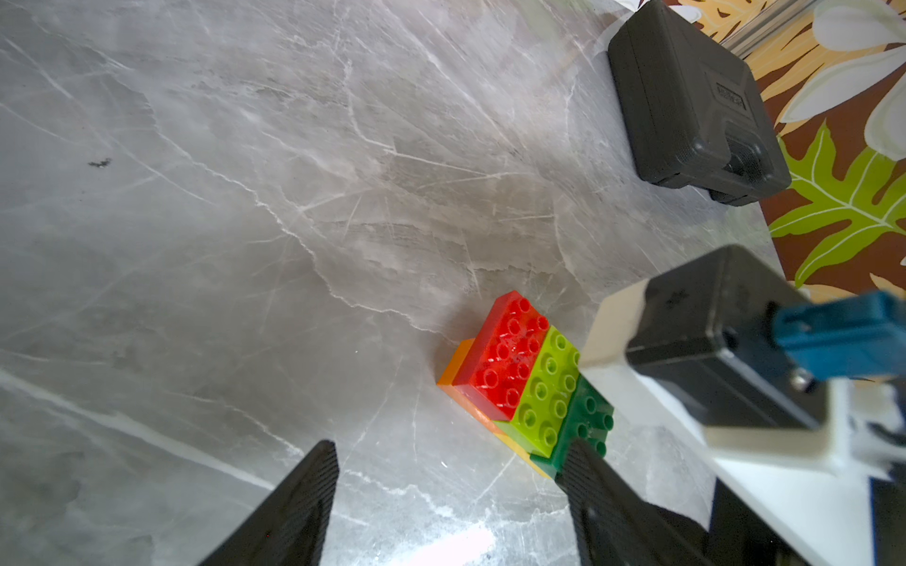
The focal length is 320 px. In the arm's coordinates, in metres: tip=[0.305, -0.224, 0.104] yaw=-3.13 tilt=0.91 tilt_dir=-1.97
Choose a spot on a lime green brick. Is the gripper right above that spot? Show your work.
Lime green brick: pixel (533, 427)
Going straight down, the gripper lands at: (373, 433)
Gap right in the image ≈ 0.077 m
Gap up in the image ≈ 0.003 m
Image right, in the arm's axes = (cos(yaw), sin(yaw)) = (cos(-3.13), sin(-3.13)) = (-1.000, -0.012)
Image up, in the arm's axes = (-sin(yaw), cos(yaw)) = (0.012, -1.000)
Move = gap right × image right + gap up × image up = 0.077 × (-1.000, -0.012) + 0.003 × (0.012, -1.000) = (-0.077, -0.004) m
New position = tip + move = (0.305, -0.224) + (-0.077, -0.004) = (0.228, -0.228) m
Length of the move = √((-0.077)² + (-0.004)²) = 0.077 m
Lined up (within 0.02 m)? 0.077 ≥ 0.02, so no
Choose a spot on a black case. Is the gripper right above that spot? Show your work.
Black case: pixel (700, 128)
Going straight down, the gripper lands at: (373, 433)
Gap right in the image ≈ 0.285 m
Gap up in the image ≈ 0.252 m
Image right, in the arm's axes = (cos(yaw), sin(yaw)) = (cos(-3.13), sin(-3.13)) = (-1.000, -0.012)
Image up, in the arm's axes = (-sin(yaw), cos(yaw)) = (0.012, -1.000)
Move = gap right × image right + gap up × image up = 0.285 × (-1.000, -0.012) + 0.252 × (0.012, -1.000) = (-0.282, -0.255) m
New position = tip + move = (0.305, -0.224) + (-0.282, -0.255) = (0.023, -0.479) m
Length of the move = √((-0.282)² + (-0.255)²) = 0.380 m
Lined up (within 0.02 m)? 0.380 ≥ 0.02, so no
